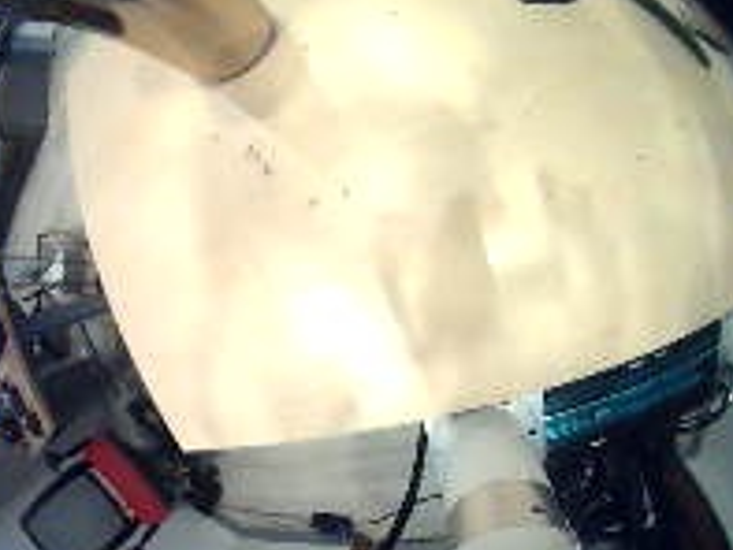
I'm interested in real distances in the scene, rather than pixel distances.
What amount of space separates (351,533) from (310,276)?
1535 mm

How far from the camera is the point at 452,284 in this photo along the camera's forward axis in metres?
0.232

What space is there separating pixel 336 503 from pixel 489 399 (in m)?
1.281

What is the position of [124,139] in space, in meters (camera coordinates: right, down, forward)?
(-0.297, -0.200, 0.269)

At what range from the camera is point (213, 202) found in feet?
0.842

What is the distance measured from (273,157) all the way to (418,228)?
0.471ft

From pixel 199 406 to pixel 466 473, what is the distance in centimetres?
31.7

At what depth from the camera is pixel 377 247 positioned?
23.8 cm

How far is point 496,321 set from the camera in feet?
0.748

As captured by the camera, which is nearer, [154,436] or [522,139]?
[522,139]

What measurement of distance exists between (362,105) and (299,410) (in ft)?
0.982

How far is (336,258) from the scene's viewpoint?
0.244m

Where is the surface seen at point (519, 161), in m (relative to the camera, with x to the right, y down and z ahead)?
(0.125, -0.097, 0.216)

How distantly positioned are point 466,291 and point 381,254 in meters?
0.077

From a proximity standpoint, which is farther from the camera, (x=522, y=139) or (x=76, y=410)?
(x=76, y=410)

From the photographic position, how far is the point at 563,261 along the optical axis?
0.708 feet

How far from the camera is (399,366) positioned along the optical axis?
24.3cm

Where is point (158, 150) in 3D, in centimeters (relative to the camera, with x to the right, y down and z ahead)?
(-22.9, -15.9, 26.2)

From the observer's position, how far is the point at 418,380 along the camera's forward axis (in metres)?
0.241

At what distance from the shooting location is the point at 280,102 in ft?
0.785

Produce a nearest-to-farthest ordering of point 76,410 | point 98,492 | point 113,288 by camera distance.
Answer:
point 113,288 < point 98,492 < point 76,410

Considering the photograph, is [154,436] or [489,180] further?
[154,436]

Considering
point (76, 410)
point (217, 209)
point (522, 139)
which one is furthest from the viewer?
point (76, 410)
